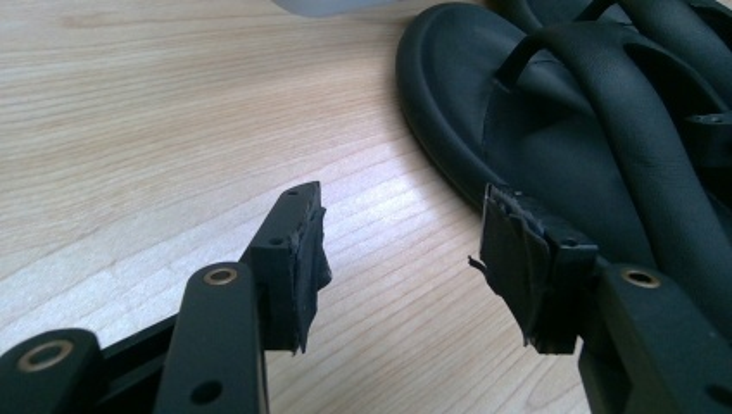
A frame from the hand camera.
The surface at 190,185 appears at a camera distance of 0.142 m.
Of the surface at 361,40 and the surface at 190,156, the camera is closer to the surface at 190,156.
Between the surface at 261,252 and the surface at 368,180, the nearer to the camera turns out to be the surface at 261,252.
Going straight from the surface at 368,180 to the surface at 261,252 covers 0.100 m.
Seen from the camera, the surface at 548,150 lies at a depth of 0.184 m.
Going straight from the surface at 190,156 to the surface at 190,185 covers 0.013 m.
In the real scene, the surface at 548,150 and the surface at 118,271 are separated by 0.189 m, point to point.
